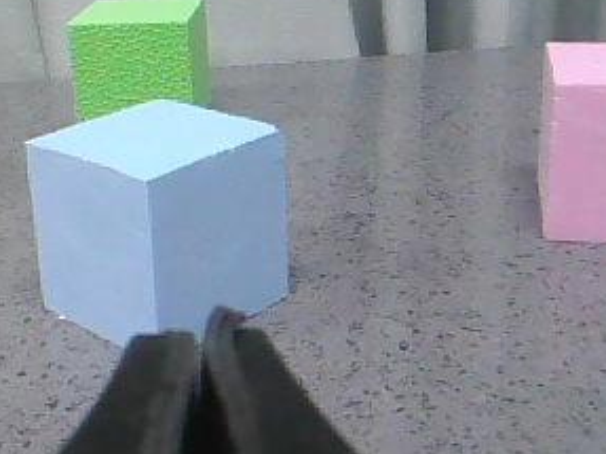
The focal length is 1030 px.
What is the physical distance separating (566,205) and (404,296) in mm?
74

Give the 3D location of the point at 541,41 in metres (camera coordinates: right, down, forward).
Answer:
(0.154, -0.121, 0.687)

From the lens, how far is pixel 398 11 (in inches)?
25.51

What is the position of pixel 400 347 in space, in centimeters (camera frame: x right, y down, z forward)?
(2.9, 3.6, 32.1)

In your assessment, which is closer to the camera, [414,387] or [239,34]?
[414,387]

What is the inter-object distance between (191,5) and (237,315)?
410 millimetres

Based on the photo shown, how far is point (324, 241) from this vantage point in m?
0.393

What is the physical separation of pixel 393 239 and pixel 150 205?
0.418 feet

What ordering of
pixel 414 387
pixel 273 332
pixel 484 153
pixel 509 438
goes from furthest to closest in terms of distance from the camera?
pixel 484 153 → pixel 273 332 → pixel 414 387 → pixel 509 438

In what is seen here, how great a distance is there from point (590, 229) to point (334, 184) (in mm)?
110

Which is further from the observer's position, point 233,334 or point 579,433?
point 579,433

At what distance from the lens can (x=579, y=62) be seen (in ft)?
1.277

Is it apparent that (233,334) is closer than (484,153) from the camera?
Yes

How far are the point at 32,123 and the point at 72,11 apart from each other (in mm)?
111

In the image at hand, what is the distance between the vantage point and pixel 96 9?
51.6 cm

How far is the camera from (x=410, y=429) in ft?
0.927

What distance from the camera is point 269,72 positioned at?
620 millimetres

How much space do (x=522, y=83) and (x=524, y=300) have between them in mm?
254

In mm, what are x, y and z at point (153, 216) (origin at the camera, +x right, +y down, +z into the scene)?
(-43, -3, 294)

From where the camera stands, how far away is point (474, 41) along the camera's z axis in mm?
676

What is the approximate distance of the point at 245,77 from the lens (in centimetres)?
61.2

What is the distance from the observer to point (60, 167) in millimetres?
316

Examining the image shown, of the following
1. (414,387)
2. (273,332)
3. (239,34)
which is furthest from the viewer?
(239,34)
